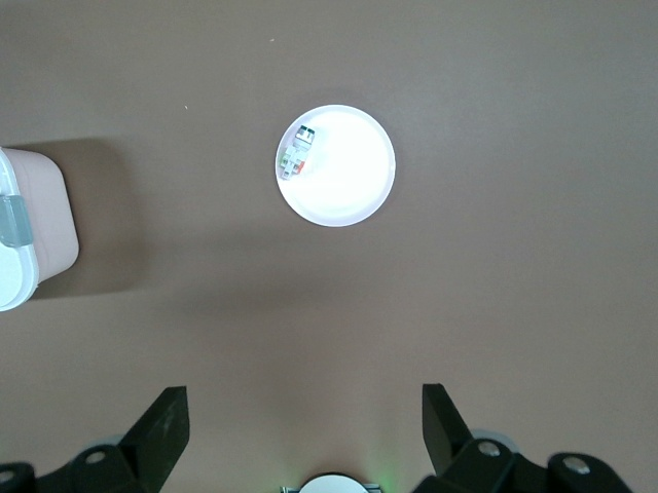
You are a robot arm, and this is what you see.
depth reading for the pink plate @ (356, 181) (mm): 627
distance from the pink plate @ (356, 181) to the spot at (173, 236) (mm): 316
measured depth of the spot at (159, 89) (mm): 615
est. distance the spot at (304, 127) to the spot at (221, 60) (mm): 168
